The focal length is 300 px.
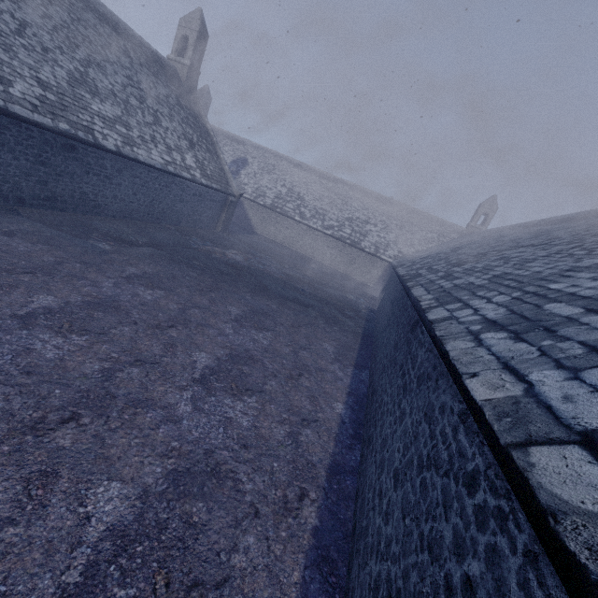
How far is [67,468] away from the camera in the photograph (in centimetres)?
339

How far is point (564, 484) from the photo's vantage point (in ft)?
4.50

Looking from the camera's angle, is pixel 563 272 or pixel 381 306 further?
pixel 381 306

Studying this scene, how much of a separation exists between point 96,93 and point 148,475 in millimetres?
15425

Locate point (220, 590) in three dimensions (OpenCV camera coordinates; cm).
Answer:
(-77, 287, 294)

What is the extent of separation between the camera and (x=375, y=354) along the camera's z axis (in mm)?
10094

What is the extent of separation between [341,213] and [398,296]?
72.2 ft

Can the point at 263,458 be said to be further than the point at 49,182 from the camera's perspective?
No

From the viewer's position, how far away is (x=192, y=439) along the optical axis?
4434 millimetres

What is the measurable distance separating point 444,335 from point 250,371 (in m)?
4.32

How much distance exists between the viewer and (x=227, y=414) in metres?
5.20

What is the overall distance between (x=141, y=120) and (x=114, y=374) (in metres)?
14.9

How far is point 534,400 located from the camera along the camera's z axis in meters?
2.03

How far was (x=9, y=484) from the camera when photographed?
3037mm

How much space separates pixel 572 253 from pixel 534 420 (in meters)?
6.04

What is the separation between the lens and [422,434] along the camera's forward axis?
11.1 feet

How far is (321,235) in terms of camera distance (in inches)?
1182

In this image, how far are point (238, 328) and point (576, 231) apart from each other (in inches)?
448

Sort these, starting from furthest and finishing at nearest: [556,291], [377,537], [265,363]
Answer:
[265,363] → [556,291] → [377,537]

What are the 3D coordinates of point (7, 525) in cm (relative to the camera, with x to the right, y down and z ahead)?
(-268, 208, 275)

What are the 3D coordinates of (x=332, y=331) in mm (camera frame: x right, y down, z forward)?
(1297, 1261, 11695)

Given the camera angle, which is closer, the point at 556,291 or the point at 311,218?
the point at 556,291

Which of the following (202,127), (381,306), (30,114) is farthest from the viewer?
(202,127)
